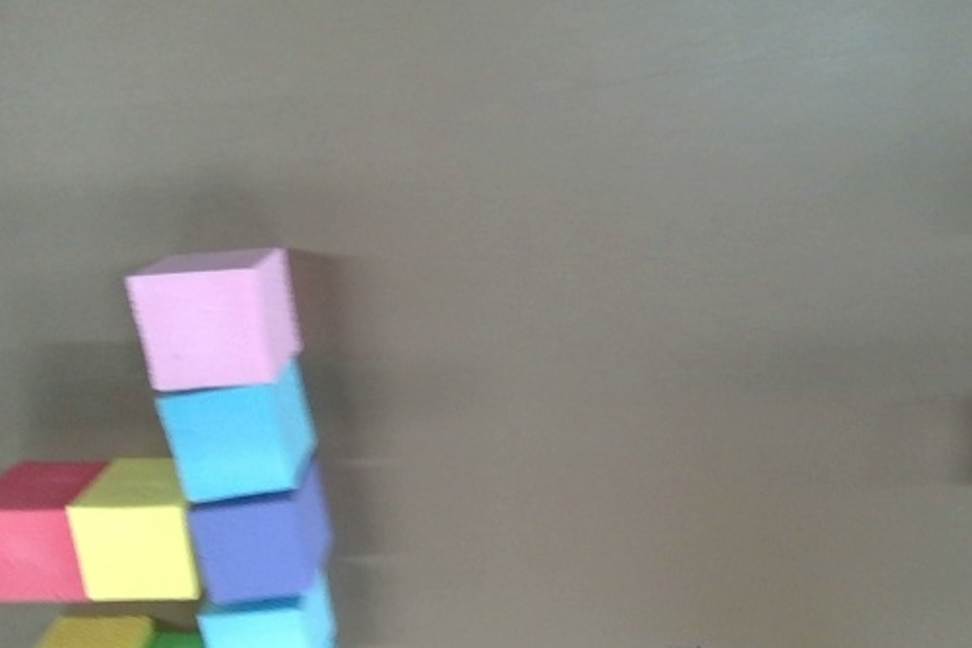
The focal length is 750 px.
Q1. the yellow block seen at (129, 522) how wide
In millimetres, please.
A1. Probably around 64 millimetres.

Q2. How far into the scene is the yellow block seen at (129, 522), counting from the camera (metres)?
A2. 0.410 metres from the camera.

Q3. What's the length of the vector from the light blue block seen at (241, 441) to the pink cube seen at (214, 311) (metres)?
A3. 0.072 metres

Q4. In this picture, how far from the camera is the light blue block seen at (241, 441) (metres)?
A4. Its depth is about 0.397 metres.

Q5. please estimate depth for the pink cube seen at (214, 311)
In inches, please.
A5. The camera is 14.6 inches from the pink cube seen at (214, 311).

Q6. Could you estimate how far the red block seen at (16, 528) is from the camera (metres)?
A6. Around 0.412 metres.

